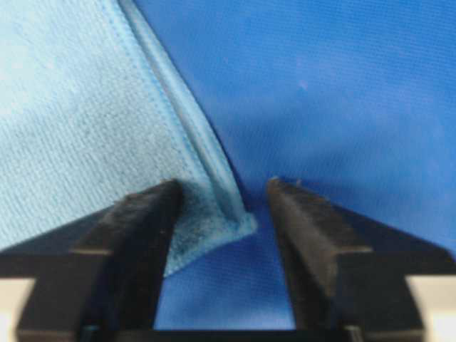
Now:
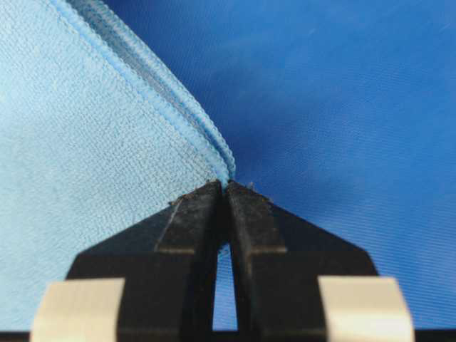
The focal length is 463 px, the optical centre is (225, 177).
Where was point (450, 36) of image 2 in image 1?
out of view
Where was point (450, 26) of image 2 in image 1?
out of view
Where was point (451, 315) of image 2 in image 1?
out of view
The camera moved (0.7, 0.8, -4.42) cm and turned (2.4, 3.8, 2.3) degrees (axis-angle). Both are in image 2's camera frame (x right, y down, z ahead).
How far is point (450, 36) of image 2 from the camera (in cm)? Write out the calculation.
Match in image 1: out of view, so can't triangulate
Depth by eye: about 21.0 cm
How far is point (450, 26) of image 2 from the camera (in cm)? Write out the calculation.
Match in image 1: out of view, so can't triangulate
Depth by eye: about 21.0 cm
